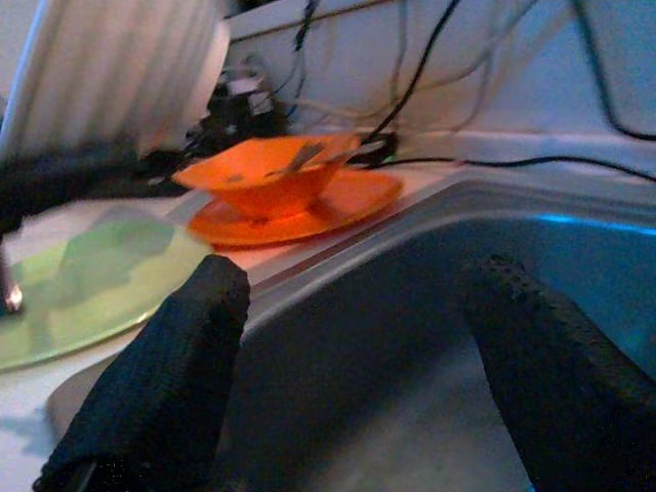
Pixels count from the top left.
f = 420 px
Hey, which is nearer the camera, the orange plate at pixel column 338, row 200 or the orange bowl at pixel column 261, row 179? The orange bowl.
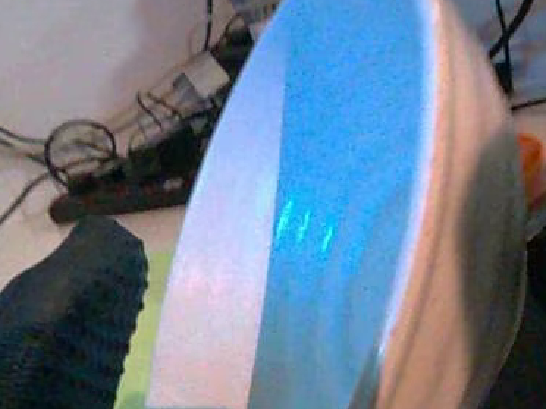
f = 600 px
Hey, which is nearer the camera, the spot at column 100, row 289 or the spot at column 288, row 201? The spot at column 100, row 289.
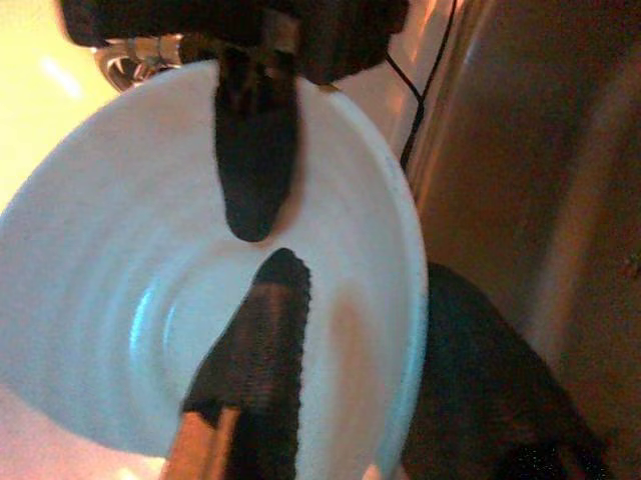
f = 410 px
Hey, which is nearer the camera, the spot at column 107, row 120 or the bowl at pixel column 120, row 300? The spot at column 107, row 120.
